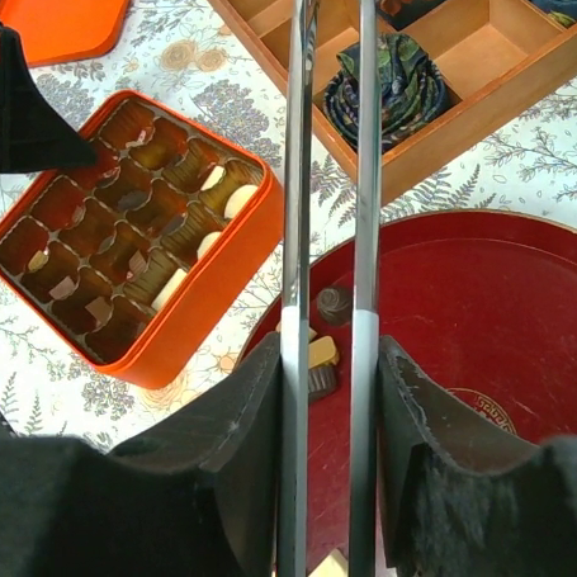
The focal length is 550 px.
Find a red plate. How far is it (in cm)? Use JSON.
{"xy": [524, 313], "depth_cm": 35.3}
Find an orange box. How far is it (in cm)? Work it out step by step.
Location: (94, 244)
Endpoints: (58, 334), (221, 138)
Size in the image = √((221 - 58)² + (334 - 138)²) = 255 px
True size ≈ 18.2 cm
Distance = focal length × true size / size in the image = 550 × 18.2 / 255 = 39.3 cm
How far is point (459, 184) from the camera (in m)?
0.406
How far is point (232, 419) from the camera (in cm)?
8.7
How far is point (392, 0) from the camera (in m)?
0.398
